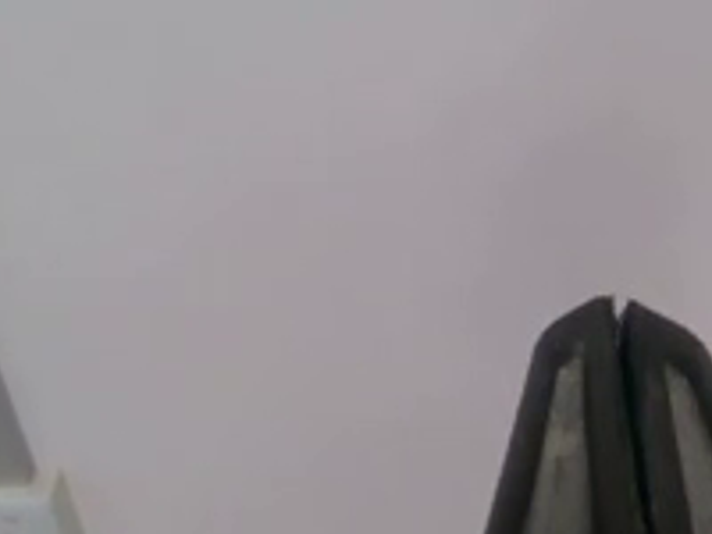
How far into the scene is pixel (72, 300), counting from the camera?
Options: 657 mm | 301 mm
657 mm

Check whether the distance from the camera to pixel (240, 265) is below 270 mm.
Options: No | Yes
No

How far does the camera sit from pixel (457, 261)?
Options: 628 mm | 2544 mm | 1264 mm
628 mm

From where this photo was taken, how far away is pixel (258, 33)?
Options: 566 mm | 1119 mm
566 mm

How far apart, point to point, are pixel (457, 261) and pixel (258, 33)?
Options: 157 mm | 342 mm | 746 mm | 72 mm
157 mm

